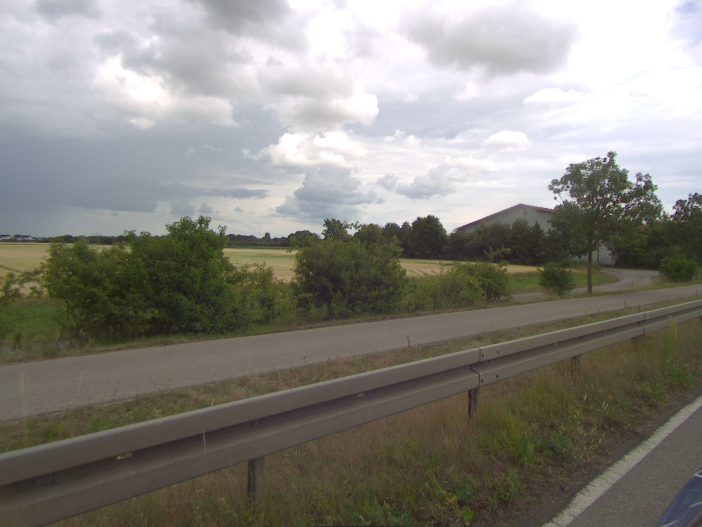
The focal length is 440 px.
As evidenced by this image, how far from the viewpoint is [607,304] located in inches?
584

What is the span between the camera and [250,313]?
962 cm

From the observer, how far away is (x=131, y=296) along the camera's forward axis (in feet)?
27.1

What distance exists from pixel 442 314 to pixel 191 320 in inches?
245

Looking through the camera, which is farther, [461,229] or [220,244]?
[461,229]

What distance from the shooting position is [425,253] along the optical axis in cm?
7793

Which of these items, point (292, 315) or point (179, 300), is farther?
point (292, 315)

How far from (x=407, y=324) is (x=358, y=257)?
298 cm

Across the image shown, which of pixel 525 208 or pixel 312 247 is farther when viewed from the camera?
pixel 525 208

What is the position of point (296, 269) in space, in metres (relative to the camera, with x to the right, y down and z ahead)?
(-1.43, 0.17, 11.58)

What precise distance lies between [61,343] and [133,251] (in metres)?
2.10

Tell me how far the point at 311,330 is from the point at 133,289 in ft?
11.5

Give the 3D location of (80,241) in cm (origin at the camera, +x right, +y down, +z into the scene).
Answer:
(-532, -41, 866)

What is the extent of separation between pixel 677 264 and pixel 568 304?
24.7m

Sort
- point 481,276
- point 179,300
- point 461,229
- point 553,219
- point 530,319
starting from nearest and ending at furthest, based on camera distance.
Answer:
1. point 179,300
2. point 530,319
3. point 481,276
4. point 553,219
5. point 461,229

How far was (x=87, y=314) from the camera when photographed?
8587mm

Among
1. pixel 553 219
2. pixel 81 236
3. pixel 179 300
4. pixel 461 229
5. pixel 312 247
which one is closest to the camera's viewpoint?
pixel 179 300

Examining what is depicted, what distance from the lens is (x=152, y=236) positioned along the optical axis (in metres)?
9.51

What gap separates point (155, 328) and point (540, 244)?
6037 cm

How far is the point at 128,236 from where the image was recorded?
883 cm

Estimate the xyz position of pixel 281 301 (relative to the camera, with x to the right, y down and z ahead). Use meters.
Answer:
(-1.54, 0.82, 9.67)

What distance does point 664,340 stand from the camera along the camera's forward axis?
660 cm

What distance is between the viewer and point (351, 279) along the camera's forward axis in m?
11.7
